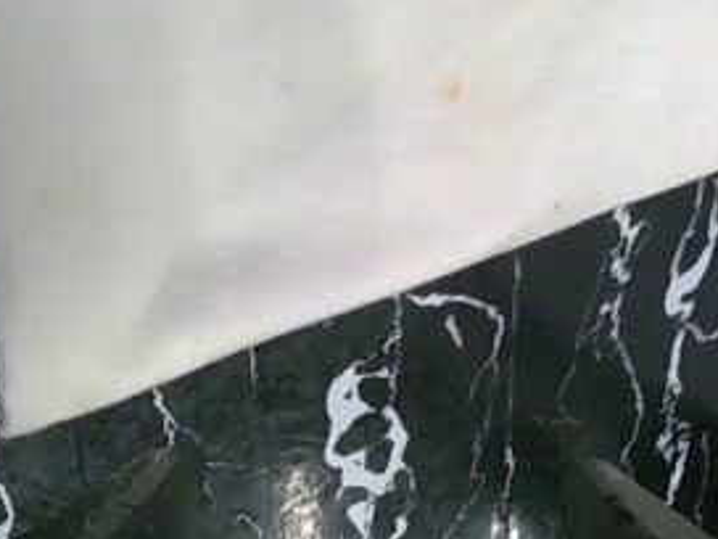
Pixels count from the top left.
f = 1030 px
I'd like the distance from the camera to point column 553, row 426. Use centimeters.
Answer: It's about 30.9 cm away.
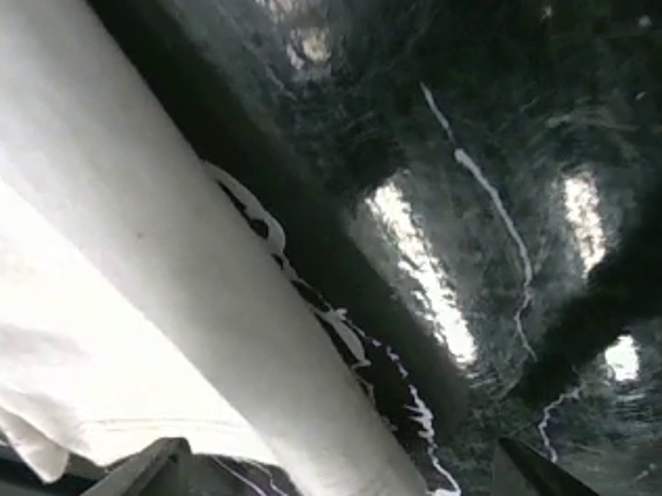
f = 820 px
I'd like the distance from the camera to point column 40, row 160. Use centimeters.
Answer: It's about 11.5 cm away.
